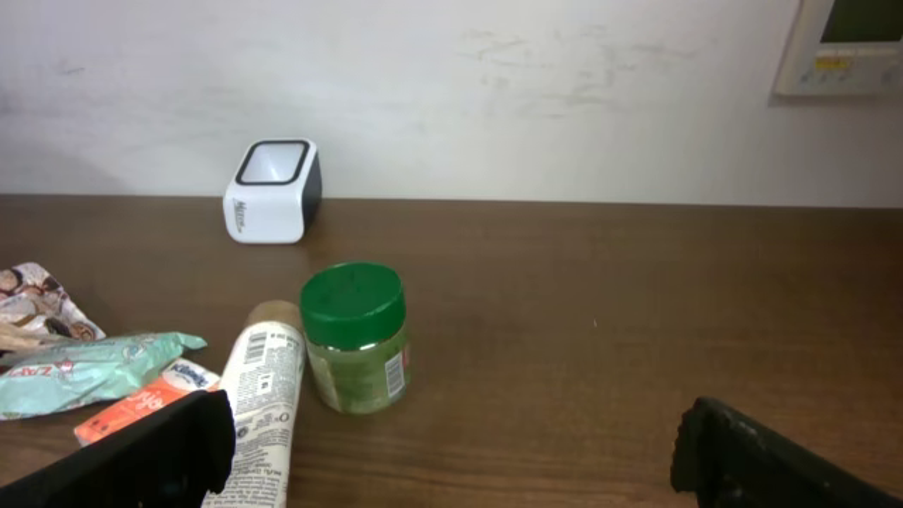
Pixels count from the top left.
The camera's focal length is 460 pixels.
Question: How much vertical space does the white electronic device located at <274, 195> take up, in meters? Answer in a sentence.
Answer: Its top is 0.087 metres up.

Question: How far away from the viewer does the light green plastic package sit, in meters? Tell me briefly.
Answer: 0.293 metres, roughly.

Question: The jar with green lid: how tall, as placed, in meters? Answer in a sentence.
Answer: I'd say 0.086 metres.

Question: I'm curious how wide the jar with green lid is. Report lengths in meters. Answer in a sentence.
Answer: I'd say 0.060 metres.

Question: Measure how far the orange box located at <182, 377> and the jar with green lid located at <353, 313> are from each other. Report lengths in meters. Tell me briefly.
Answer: approx 0.134 metres

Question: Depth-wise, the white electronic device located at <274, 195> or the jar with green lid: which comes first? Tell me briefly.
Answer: Should be the jar with green lid.

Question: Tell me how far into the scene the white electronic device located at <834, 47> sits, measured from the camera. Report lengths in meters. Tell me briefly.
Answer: Around 0.492 metres.

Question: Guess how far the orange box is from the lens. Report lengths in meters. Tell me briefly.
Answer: About 0.303 metres.

